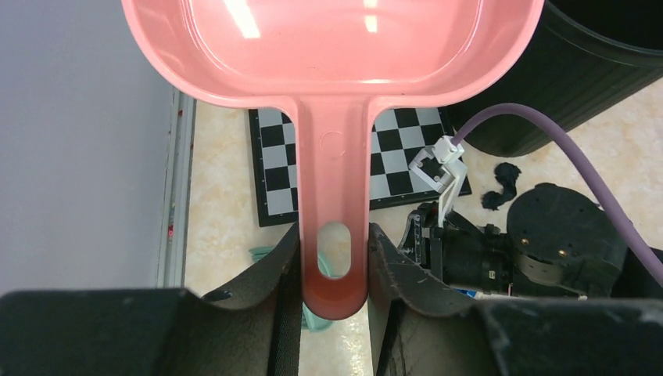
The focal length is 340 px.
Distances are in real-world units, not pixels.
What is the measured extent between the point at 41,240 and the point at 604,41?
531 millimetres

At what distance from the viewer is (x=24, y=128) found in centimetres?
30.0

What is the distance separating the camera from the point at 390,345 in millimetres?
68

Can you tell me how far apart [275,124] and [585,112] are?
41.4cm

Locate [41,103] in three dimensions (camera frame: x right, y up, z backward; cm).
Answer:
(-28.3, 8.1, -32.0)

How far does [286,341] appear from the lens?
0.278ft

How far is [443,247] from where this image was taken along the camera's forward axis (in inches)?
12.24

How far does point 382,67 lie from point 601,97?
0.341 metres

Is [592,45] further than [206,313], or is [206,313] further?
[592,45]

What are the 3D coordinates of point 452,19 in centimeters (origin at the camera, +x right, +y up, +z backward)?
(4.5, 6.6, -13.1)

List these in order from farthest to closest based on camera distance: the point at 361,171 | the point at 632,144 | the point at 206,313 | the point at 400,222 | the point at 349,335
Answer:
the point at 632,144
the point at 400,222
the point at 349,335
the point at 361,171
the point at 206,313

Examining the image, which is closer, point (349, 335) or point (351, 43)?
point (351, 43)

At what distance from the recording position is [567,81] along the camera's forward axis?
1.111 feet

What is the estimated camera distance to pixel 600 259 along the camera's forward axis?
22.3 centimetres

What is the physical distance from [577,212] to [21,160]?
455 millimetres

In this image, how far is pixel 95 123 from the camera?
1.298 ft

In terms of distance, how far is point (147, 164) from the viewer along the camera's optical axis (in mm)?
504

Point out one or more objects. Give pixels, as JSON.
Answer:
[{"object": "handle", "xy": [335, 266]}]
